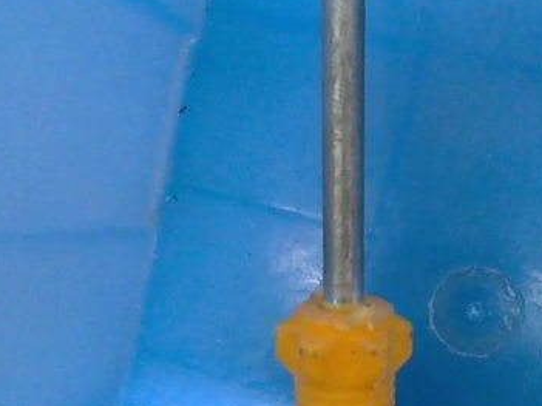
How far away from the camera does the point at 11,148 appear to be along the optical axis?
0.086 m

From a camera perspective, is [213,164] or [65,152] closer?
[65,152]

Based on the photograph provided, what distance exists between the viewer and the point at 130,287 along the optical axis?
12.0 cm

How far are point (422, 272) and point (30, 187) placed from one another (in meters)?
0.066

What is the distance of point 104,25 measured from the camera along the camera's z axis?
0.323ft

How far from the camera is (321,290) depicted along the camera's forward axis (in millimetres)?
80

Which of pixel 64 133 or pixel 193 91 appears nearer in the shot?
pixel 64 133

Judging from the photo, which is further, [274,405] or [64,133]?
[274,405]

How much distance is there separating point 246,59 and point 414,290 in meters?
0.054

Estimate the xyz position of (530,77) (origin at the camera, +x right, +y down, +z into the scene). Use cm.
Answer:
(4.5, -2.2, 10.4)

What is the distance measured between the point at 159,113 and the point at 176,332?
43 mm

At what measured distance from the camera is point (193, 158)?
12.2 cm

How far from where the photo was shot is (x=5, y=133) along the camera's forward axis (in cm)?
8.5

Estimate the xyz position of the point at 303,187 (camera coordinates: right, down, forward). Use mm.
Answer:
(6, -3, 116)

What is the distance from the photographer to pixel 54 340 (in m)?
0.104

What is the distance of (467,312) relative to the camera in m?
0.106
